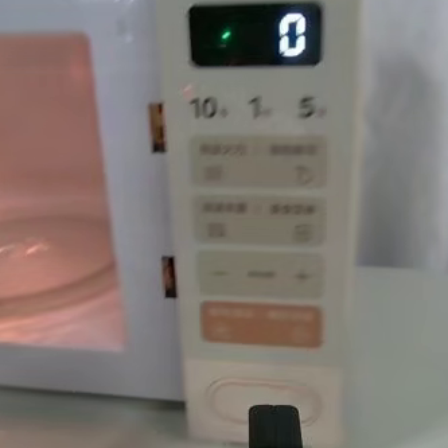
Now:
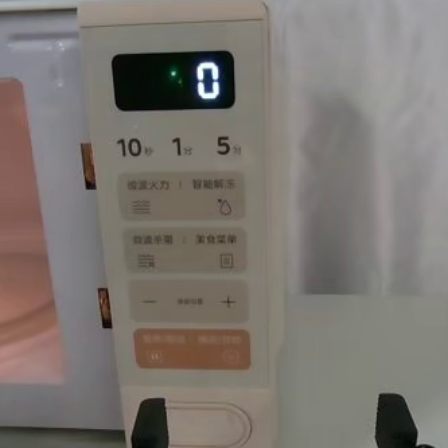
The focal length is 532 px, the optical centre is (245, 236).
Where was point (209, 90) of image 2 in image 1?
[292, 46]
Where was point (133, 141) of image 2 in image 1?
[208, 101]
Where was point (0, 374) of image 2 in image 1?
[59, 339]
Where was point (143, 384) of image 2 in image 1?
[208, 358]
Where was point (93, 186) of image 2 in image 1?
[162, 149]
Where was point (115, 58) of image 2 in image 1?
[191, 9]
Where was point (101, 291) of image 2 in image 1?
[165, 259]
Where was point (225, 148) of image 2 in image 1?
[308, 110]
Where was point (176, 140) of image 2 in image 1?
[255, 101]
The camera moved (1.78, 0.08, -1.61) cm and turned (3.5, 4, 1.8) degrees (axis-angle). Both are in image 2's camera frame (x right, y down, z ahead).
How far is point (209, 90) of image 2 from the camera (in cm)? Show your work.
Same point in image 1: (292, 46)
Lens distortion: small
Without the rotation = (292, 46) rotated by (-3.5, -4, -1.8) degrees = (249, 82)
Shift in x = 249 - 209 = 40 px
Pixels from centre = 249 - 245 = 4 px
Depth = (focal length × move right - pixels from centre × move ahead) / shift = (532 × 1.78 - 4 × (-1.61)) / 40 = (946.96 - (-6.44)) / 40 = 953.4 / 40 = 23.8 cm
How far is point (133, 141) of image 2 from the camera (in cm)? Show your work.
Same point in image 1: (208, 101)
Lens distortion: small
Without the rotation = (208, 101) rotated by (-3.5, -4, -1.8) degrees = (167, 136)
Shift in x = 167 - 133 = 34 px
Pixels from centre = 167 - 245 = -78 px
Depth = (focal length × move right - pixels from centre × move ahead) / shift = (532 × 1.78 - (-78) × (-1.61)) / 34 = (946.96 - 125.58) / 34 = 821.38 / 34 = 24.2 cm
